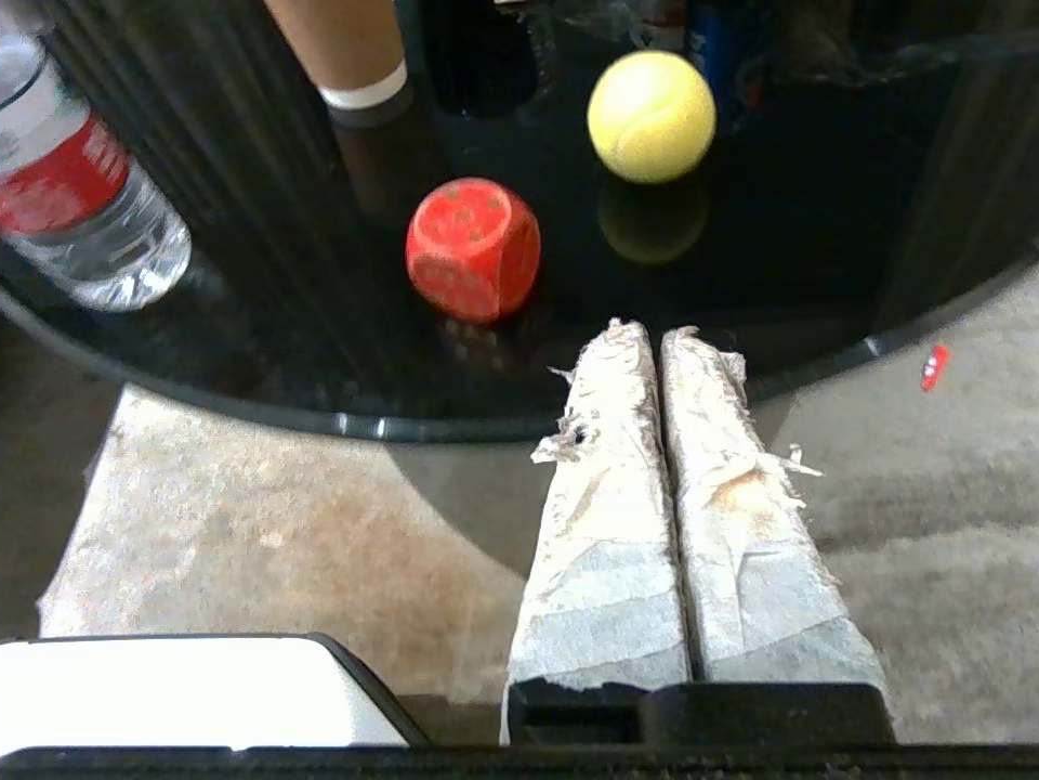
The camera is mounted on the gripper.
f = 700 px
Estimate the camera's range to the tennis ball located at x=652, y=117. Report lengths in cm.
34.1 cm
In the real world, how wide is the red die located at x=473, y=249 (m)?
0.063 m
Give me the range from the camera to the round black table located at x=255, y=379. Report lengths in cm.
34.2 cm
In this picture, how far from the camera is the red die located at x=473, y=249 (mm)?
309 mm
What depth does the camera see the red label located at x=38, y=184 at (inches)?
11.8 in
